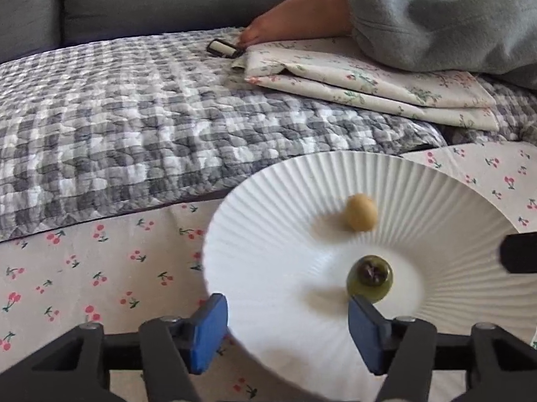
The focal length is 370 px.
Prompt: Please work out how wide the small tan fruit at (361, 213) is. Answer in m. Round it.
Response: 0.03

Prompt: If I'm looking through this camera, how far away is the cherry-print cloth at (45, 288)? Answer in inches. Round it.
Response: 9

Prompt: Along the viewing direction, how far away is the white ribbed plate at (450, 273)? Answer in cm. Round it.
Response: 24

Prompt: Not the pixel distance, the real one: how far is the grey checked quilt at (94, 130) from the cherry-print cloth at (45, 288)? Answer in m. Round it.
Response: 0.15

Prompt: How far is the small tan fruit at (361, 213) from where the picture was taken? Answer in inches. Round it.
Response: 11

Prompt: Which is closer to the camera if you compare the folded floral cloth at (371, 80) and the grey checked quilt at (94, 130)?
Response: grey checked quilt

